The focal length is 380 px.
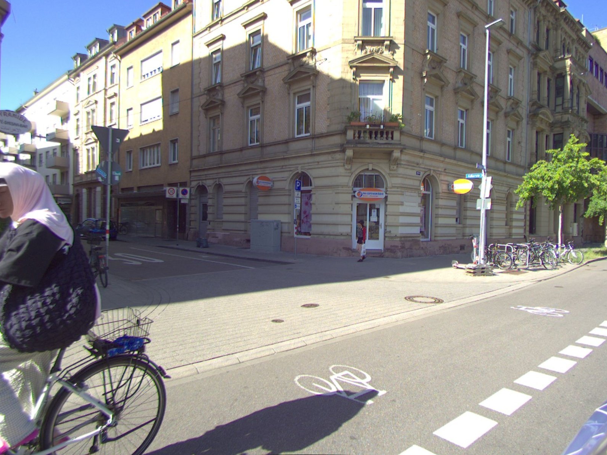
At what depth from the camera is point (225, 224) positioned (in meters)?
21.6

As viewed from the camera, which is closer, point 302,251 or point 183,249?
point 302,251

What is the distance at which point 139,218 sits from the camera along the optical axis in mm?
28569

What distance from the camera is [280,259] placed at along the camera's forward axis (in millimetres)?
15458

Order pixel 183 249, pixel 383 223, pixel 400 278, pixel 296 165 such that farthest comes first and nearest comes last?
pixel 183 249, pixel 296 165, pixel 383 223, pixel 400 278

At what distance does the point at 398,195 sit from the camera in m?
16.1

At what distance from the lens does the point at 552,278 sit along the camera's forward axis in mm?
11652

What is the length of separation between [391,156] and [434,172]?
118 inches

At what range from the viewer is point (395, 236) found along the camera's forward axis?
16144 mm

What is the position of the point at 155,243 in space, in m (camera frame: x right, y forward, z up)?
(-9.03, 23.03, -0.92)

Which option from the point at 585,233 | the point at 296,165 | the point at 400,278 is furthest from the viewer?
the point at 585,233

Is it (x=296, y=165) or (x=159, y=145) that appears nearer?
(x=296, y=165)

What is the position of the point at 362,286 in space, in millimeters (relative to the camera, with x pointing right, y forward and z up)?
(1422, 9191, -1380)

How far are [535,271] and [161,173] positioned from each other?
2294cm

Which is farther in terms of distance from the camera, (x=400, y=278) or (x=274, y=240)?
(x=274, y=240)

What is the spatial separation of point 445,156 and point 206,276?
1279cm

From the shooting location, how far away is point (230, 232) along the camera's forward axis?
21.2 m

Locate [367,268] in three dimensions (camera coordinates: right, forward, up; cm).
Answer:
(212, 1256, -132)

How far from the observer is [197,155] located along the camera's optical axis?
23.4m

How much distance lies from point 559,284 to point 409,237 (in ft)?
22.1

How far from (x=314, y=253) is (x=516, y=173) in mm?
14537

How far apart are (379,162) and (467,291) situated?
27.9 ft

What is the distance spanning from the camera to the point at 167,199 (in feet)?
85.1
